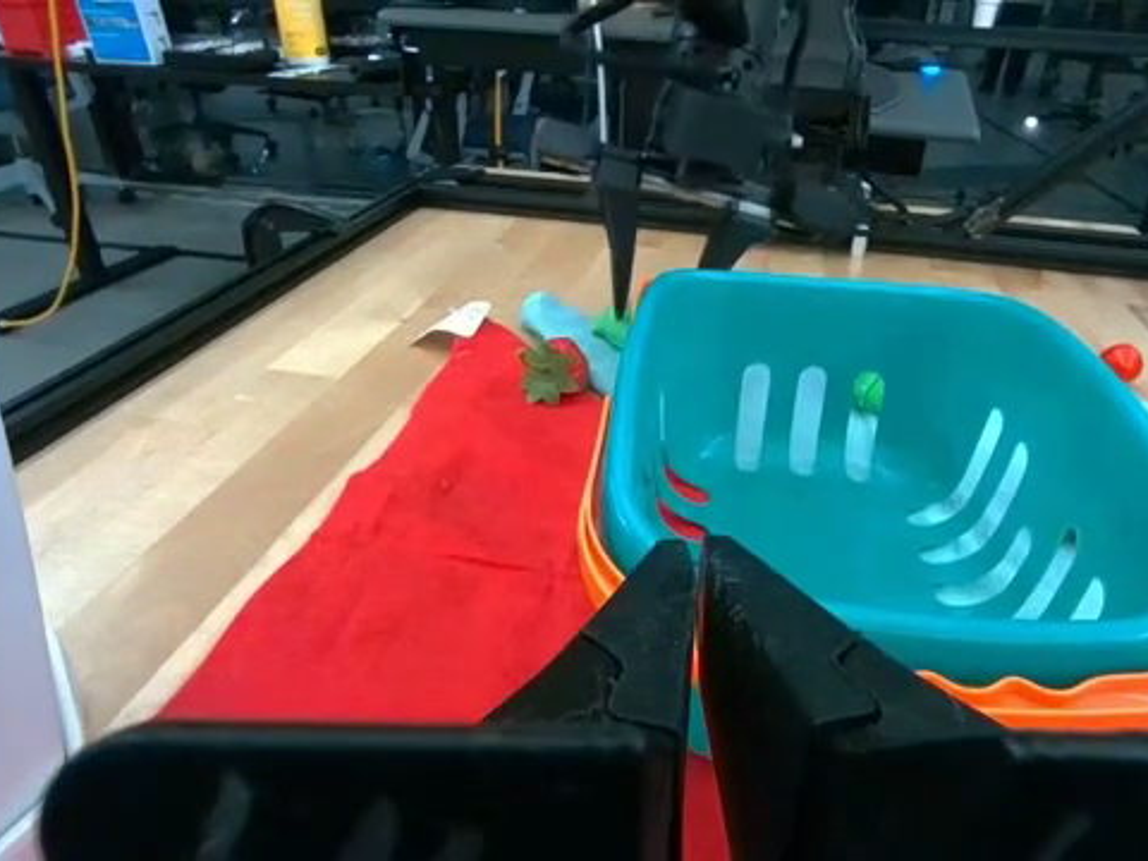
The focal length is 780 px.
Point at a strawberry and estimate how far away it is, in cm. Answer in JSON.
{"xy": [556, 379], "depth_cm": 41.6}
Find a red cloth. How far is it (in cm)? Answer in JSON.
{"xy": [422, 606], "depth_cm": 28.4}
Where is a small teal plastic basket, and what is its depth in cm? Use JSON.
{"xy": [981, 515], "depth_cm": 32.0}
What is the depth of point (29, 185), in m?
3.140
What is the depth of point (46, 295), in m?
2.467
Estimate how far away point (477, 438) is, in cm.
38.1
